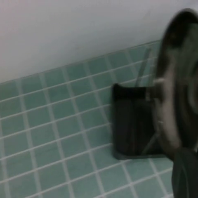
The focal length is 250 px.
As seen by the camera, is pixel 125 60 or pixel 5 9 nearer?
pixel 5 9

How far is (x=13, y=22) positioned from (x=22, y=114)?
19.2 centimetres

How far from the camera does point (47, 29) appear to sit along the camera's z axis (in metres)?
0.49

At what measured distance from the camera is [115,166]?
46.9 centimetres

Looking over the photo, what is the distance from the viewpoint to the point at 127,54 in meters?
0.61

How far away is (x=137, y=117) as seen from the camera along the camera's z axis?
1.680 feet

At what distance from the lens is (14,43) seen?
0.49 meters

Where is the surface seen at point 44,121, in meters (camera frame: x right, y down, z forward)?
(-0.117, 0.048, 0.528)

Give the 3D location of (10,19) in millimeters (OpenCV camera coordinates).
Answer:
(-160, -143, 449)

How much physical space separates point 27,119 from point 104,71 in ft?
0.69

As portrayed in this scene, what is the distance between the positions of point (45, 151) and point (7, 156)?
0.238 feet

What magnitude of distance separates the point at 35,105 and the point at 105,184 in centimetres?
22.9

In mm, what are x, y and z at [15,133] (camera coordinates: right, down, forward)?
(-172, 71, 511)

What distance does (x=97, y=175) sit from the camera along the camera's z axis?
0.46 metres

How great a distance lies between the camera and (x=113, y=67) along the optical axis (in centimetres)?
60.1

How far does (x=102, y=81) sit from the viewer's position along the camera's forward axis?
1.916ft

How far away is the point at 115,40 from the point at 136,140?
0.24 metres

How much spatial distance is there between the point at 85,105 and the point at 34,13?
216 mm

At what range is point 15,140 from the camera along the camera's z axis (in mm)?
502
